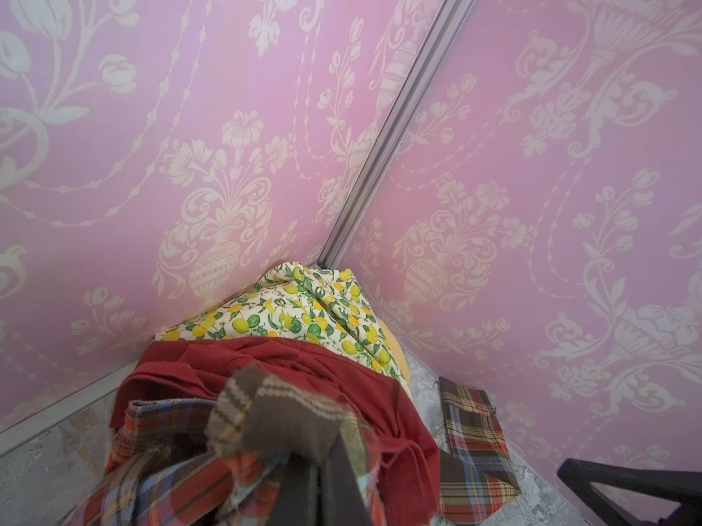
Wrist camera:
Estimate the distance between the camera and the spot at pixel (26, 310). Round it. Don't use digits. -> Twenty-three centimetres
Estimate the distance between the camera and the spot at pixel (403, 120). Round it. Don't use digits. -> Fifty-two centimetres
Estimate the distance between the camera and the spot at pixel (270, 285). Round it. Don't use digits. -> Fifty-two centimetres
